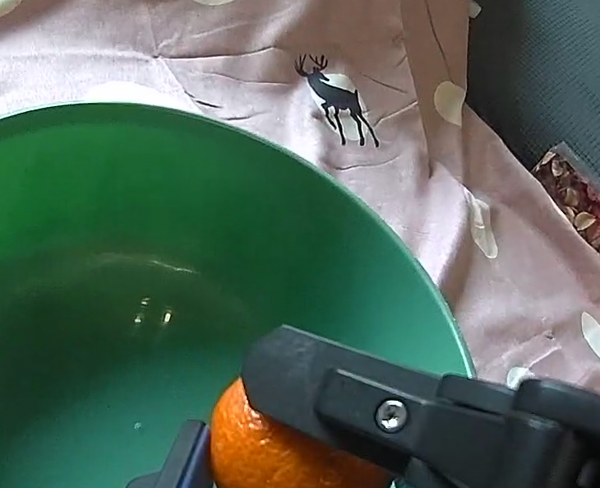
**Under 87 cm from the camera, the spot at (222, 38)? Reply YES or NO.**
YES

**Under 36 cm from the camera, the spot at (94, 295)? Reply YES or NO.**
YES

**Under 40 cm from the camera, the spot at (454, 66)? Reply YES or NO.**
NO

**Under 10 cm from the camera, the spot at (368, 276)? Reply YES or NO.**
NO

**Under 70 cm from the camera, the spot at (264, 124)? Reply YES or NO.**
YES

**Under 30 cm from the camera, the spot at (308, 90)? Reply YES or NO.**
NO

